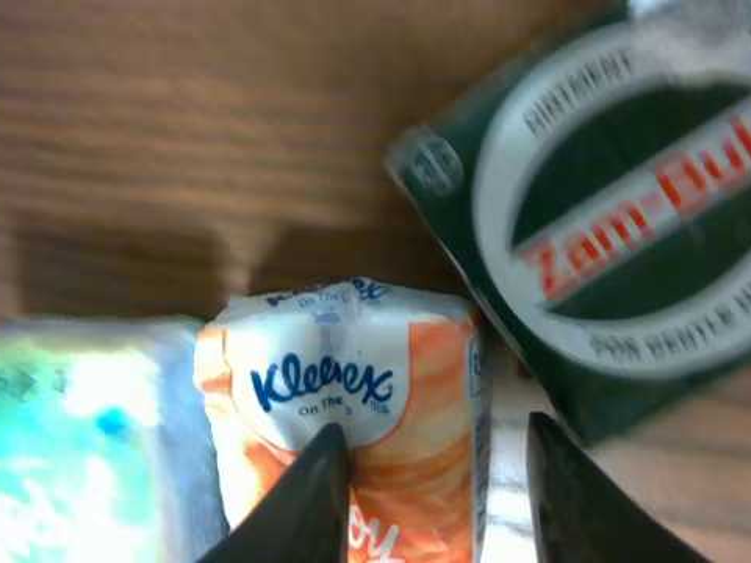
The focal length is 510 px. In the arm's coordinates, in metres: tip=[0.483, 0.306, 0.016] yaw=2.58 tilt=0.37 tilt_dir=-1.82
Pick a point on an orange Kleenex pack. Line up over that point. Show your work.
Orange Kleenex pack: pixel (346, 415)
Spot straight below the gripper: (424, 465)
Gap right in the image ≈ -0.014 m
Gap up in the image ≈ 0.010 m
Image right, in the arm's axes = (cos(yaw), sin(yaw)) = (cos(2.58), sin(2.58)) = (-0.846, 0.533)
Image up, in the arm's axes = (-sin(yaw), cos(yaw)) = (-0.533, -0.846)
Move = gap right × image right + gap up × image up = -0.014 × (-0.846, 0.533) + 0.010 × (-0.533, -0.846) = (0.007, -0.016) m
New position = tip + move = (0.483, 0.306) + (0.007, -0.016) = (0.490, 0.290) m
Length of the move = √(0.007² + (-0.016)²) = 0.017 m
Lined up before the move (within 0.02 m)? 0.017 < 0.02, so yes
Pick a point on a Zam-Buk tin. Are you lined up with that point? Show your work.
Zam-Buk tin: pixel (665, 219)
Spot straight below the gripper: (424, 465)
Gap right in the image ≈ 0.039 m
Gap up in the image ≈ 0.046 m
Image right, in the arm's axes = (cos(yaw), sin(yaw)) = (cos(2.58), sin(2.58)) = (-0.846, 0.533)
Image up, in the arm's axes = (-sin(yaw), cos(yaw)) = (-0.533, -0.846)
Move = gap right × image right + gap up × image up = 0.039 × (-0.846, 0.533) + 0.046 × (-0.533, -0.846) = (-0.058, -0.018) m
New position = tip + move = (0.483, 0.306) + (-0.058, -0.018) = (0.425, 0.288) m
Length of the move = √((-0.058)² + (-0.018)²) = 0.061 m
Lined up (within 0.02 m)? 0.061 ≥ 0.02, so no
